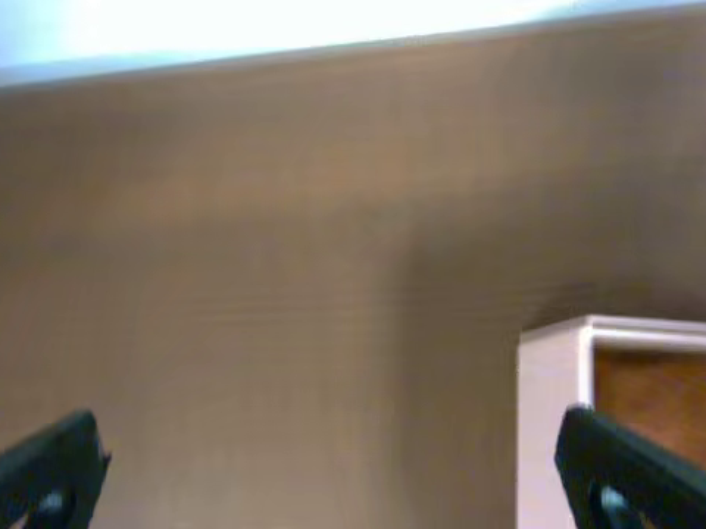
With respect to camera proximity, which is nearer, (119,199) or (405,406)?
(405,406)

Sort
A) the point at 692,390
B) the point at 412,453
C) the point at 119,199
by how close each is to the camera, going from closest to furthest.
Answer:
the point at 692,390
the point at 412,453
the point at 119,199

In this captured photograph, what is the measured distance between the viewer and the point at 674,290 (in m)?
0.34

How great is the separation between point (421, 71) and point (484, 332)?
22.4 cm

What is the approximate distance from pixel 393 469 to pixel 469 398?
71 mm

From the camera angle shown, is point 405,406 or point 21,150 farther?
point 21,150

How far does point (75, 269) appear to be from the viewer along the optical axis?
1.218 feet

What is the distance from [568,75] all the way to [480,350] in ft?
0.79

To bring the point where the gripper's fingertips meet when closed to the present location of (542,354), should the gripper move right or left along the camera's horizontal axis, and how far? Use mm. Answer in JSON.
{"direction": "right", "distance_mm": 117}

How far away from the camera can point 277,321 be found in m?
0.35

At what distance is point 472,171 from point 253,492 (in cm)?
28.6

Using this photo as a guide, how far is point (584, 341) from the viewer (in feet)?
0.79

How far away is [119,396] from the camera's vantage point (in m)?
0.34

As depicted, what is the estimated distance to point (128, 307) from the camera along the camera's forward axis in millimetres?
361

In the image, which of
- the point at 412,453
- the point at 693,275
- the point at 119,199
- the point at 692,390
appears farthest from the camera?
the point at 119,199

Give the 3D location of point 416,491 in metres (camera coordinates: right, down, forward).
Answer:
(0.042, 0.151, 0.317)

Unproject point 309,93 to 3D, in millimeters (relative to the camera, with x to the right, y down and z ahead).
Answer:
(-37, -145, 404)

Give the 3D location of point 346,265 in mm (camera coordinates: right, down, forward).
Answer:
(-6, 1, 363)

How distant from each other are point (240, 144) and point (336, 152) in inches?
3.17

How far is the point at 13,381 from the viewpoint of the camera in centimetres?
34.9

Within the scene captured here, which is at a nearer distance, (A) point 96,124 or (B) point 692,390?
(B) point 692,390

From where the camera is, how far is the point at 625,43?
1.323ft

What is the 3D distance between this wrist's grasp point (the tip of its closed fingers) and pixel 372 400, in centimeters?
24.9

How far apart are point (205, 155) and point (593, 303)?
0.32m

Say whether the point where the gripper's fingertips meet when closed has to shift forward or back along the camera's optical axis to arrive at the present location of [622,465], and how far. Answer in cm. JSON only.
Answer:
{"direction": "back", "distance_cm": 1.8}

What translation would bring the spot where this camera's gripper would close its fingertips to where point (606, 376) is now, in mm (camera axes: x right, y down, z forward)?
(148, 30, 180)

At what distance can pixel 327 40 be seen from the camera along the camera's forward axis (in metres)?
0.41
